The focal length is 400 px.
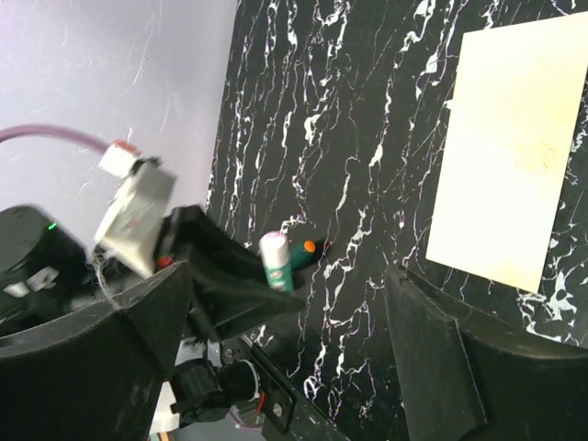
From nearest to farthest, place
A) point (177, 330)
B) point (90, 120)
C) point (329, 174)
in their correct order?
1. point (177, 330)
2. point (329, 174)
3. point (90, 120)

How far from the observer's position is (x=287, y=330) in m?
0.59

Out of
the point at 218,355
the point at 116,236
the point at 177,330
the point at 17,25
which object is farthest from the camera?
the point at 218,355

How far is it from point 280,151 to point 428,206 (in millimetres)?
263

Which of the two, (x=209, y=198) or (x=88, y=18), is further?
(x=209, y=198)

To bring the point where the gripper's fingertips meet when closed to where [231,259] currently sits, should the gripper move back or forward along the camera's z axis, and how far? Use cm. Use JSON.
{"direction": "forward", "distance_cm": 18.9}

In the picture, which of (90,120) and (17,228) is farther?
(90,120)

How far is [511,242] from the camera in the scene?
33.7 centimetres

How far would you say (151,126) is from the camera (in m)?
0.72

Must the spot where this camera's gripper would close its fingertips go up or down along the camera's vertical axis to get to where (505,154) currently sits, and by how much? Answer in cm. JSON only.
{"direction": "up", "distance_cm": 7.6}

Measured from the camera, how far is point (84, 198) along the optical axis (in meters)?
0.69

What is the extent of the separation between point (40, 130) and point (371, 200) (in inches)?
20.42

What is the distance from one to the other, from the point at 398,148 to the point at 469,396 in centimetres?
38.3

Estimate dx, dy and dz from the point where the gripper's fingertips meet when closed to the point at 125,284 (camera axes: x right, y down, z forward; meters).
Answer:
(-0.122, 0.029, 0.150)

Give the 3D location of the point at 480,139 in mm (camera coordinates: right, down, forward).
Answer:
(171, -74, 358)

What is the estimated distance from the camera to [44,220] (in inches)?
10.76

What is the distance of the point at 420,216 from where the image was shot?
41.0 centimetres

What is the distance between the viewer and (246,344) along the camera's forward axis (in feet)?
2.20

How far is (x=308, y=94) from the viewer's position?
543 mm

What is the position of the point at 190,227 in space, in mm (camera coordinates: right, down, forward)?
(-81, 5, 317)

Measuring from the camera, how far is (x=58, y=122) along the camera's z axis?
63.0 centimetres

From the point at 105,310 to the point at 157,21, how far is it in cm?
69.1

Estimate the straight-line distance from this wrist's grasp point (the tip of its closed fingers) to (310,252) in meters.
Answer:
0.37

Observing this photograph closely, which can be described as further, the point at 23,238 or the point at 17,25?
the point at 17,25

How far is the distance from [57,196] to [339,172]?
0.48 meters

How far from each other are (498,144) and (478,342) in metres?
0.32

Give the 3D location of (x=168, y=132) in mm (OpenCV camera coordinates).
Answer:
(-229, -161, 738)
